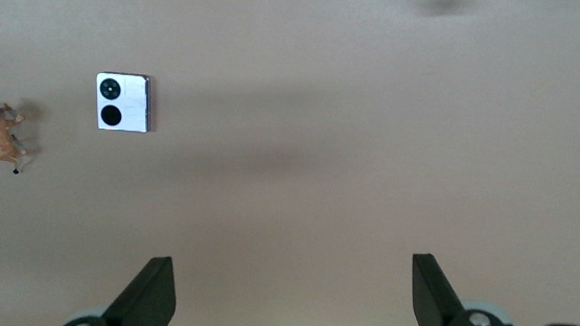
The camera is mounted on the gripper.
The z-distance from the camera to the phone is 23 inches.
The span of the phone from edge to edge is 3 inches.
